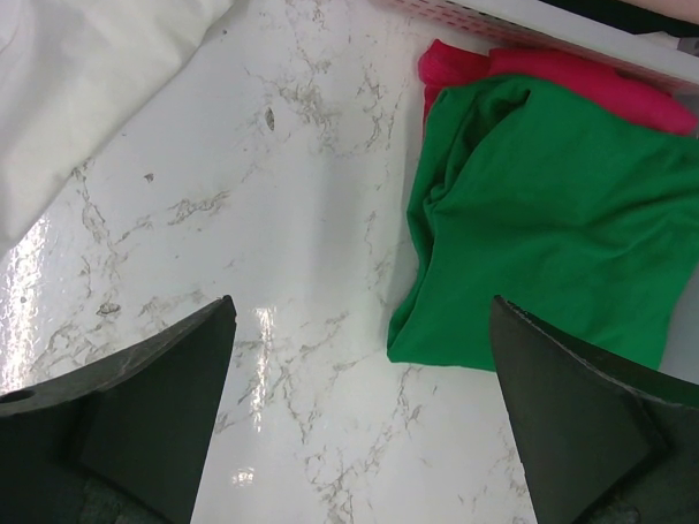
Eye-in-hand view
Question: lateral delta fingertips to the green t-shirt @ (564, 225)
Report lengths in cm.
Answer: 13.6 right

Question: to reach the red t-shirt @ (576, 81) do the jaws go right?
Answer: yes

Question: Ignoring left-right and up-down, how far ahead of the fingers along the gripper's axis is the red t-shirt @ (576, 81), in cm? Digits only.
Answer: 19.2

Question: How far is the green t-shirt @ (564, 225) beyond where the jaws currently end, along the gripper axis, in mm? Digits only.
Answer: 125

